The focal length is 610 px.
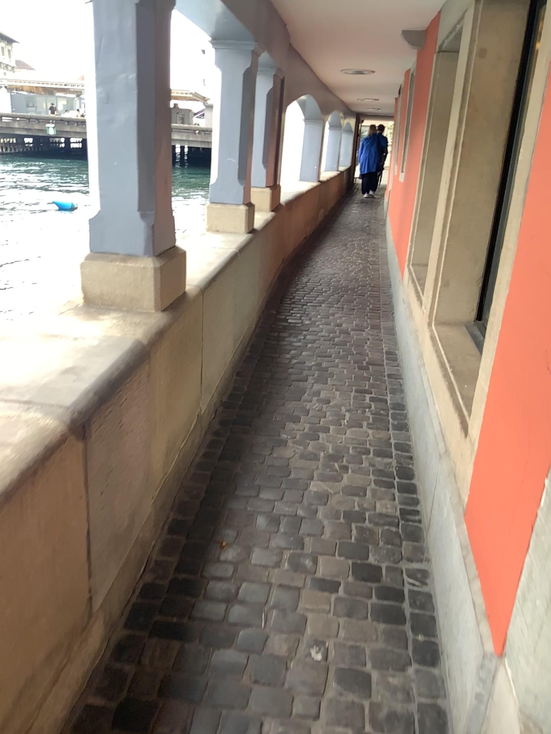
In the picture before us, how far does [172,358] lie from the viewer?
2.25 m

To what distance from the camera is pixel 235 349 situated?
3.78 meters

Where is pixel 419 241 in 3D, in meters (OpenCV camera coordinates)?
(0.96, -0.79, 4.05)

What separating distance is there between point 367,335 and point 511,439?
9.61 feet

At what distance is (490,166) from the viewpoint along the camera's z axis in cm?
259

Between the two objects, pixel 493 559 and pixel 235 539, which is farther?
pixel 235 539

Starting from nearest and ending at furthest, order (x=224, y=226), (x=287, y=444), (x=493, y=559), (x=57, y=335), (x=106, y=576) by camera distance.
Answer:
(x=493, y=559) < (x=106, y=576) < (x=57, y=335) < (x=287, y=444) < (x=224, y=226)

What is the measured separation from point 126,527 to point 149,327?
0.62 metres

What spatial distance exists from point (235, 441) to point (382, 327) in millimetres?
2005

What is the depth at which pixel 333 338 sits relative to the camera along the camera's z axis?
4.20m

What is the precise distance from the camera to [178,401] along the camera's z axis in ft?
7.87

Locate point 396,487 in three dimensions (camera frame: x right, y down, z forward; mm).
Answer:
(494, 522, 2477)

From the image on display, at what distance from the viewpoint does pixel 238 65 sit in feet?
12.0

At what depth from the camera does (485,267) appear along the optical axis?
8.30 ft

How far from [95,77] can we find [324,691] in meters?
1.90

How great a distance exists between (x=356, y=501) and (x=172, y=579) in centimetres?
79

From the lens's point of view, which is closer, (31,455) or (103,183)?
(31,455)

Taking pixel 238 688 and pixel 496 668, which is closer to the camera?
pixel 496 668

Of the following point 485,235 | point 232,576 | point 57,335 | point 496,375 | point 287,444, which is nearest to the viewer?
point 496,375

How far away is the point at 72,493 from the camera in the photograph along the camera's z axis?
1341 mm

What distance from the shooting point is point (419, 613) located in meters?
1.82

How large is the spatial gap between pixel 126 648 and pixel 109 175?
1442mm

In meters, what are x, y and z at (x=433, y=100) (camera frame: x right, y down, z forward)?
(1.06, -1.72, 4.06)
